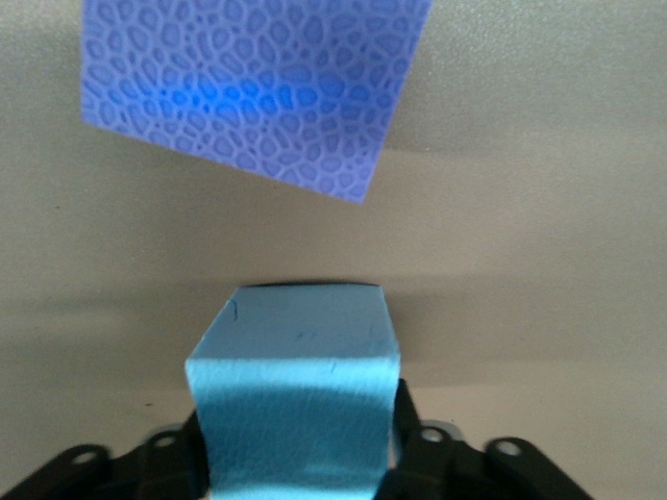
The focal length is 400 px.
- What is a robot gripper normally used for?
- Grasping and moving objects
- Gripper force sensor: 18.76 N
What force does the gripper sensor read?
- The gripper force sensor reads 18.76 N.
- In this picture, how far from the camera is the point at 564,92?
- Looks like 13.9 cm.
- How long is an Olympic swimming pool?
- 50 metres
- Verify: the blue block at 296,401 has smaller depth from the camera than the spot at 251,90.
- no
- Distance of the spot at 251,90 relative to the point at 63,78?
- 10.8 cm or so.
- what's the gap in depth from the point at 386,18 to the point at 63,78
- About 7.1 cm further away.
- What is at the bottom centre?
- It is a light blue block held between black fingers.
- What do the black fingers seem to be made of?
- Black plastic or metal
